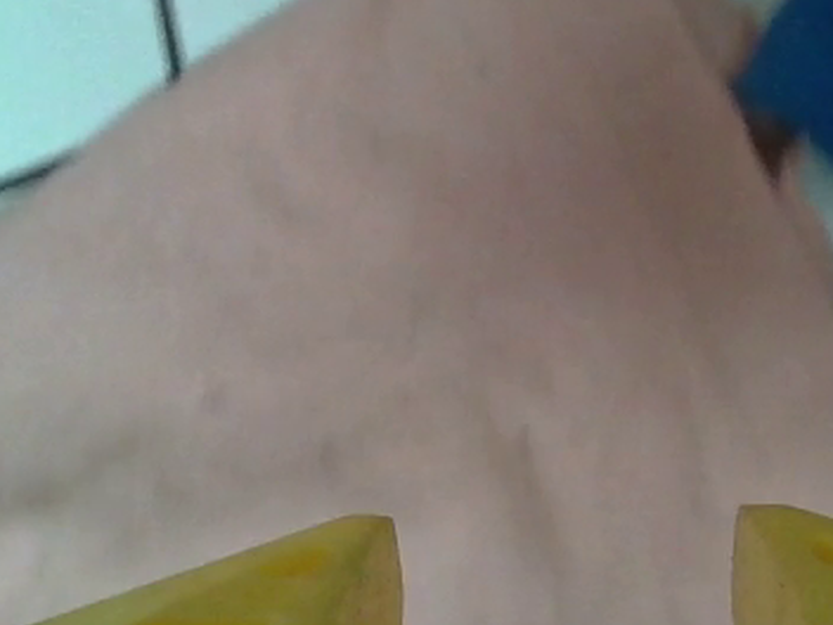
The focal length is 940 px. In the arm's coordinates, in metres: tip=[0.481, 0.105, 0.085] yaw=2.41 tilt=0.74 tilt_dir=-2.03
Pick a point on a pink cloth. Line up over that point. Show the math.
Pink cloth: at (379, 278)
Where the gripper would land: (661, 515)
Gap right in the image: about -0.052 m
Gap up in the image: about 0.043 m
Image right, in the arm's axes = (cos(yaw), sin(yaw)) = (cos(2.41), sin(2.41)) = (-0.744, 0.668)
Image up, in the arm's axes = (-sin(yaw), cos(yaw)) = (-0.668, -0.744)
Move = gap right * image right + gap up * image up = -0.052 * (-0.744, 0.668) + 0.043 * (-0.668, -0.744) = (0.010, -0.067) m
New position = tip + move = (0.481, 0.105) + (0.010, -0.067) = (0.491, 0.038) m
Distance to move = sqrt(0.010^2 + (-0.067)^2) = 0.068 m
Already lined up (within 0.02 m)? 0.068 >= 0.02, so no
